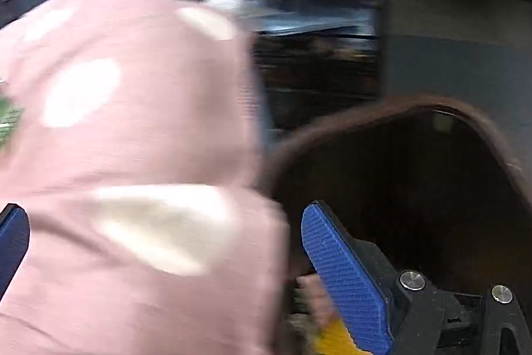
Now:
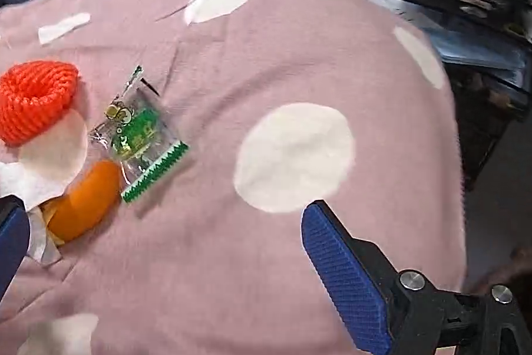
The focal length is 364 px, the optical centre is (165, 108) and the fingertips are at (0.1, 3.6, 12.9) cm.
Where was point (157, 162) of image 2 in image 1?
[4, 127]
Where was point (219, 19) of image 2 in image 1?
[46, 34]
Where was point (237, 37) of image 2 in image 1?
[54, 41]
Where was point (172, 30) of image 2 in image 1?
[17, 50]
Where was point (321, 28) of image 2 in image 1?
[109, 20]
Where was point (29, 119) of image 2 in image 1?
out of view
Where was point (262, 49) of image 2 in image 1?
[70, 42]
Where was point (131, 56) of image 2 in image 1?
out of view
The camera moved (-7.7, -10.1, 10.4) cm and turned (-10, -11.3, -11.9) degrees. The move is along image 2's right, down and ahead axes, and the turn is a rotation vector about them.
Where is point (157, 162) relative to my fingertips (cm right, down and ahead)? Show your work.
Same point in image 1: (4, 127)
Lens distortion: noticeable, but triangulation still works here
With the camera's turn undone = (4, 127) rotated by (10, 11.3, 11.9) degrees = (88, 39)
Parallax in y = 39 - 162 = -123 px
Pixels from centre = 39 - 108 = -69 px
Depth = (focal length · move down - pixels from centre · move ahead) / parallax = (364 · (-10.1) - (-69) · 10.4) / (-123) = (-3676.4 - (-717.6)) / (-123) = -2958.8 / (-123) = 24.1 cm
Right of the camera = (x - centre x) · depth / focal length = (157 - 165) · 24.1 / 364 = -0.5 cm
Down from the camera = (y - centre y) · depth / focal length = (162 - 108) · 24.1 / 364 = 3.6 cm
From the fingertips = (right, down, depth) - fingertips = (-0.5, 3.6, 24.1) - (0.1, 3.6, 12.9) = (-0.6, 0.0, 11.2) cm
If I closed now, would that point be between the fingertips? no
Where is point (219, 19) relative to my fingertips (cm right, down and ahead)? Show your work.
Same point in image 1: (46, 34)
Lens distortion: too large to triangulate
Depth by eye ≈ 29.1 cm
Right of the camera ≈ 4.4 cm
Down from the camera ≈ -7.3 cm
From the fingertips = (right, down, depth) - fingertips = (4.4, -7.3, 29.1) - (0.1, 3.6, 12.9) = (4.3, -10.9, 16.2) cm
If I closed now, would that point be between the fingertips? no
